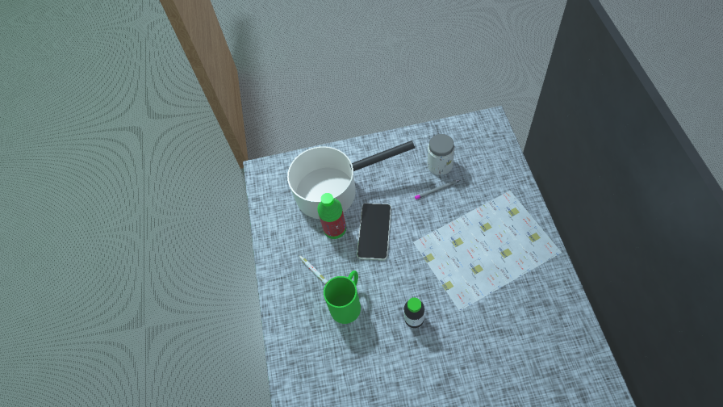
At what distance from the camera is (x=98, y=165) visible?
2673 millimetres

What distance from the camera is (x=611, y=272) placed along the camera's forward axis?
1.404m

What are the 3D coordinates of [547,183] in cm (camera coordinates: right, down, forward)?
(57.4, -6.1, 170.0)

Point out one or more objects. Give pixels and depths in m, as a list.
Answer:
- bottle (332,216): 1.327 m
- jar (440,154): 1.411 m
- pot (330,175): 1.517 m

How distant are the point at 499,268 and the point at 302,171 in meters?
0.575

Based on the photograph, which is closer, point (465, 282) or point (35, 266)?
point (465, 282)

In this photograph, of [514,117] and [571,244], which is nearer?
[571,244]

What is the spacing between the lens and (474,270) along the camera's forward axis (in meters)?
1.345

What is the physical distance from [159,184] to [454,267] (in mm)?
1723

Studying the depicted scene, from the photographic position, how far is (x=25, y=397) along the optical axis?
212.6 cm

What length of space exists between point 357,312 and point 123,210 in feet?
5.442

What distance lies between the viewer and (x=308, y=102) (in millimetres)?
2770

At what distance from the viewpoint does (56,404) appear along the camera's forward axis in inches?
82.82

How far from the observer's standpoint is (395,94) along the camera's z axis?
2747mm

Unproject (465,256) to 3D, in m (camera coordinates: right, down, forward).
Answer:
(0.259, 0.131, 1.366)

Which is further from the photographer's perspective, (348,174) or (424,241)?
(348,174)

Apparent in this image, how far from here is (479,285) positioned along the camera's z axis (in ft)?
4.347

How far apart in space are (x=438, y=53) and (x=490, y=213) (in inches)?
65.14
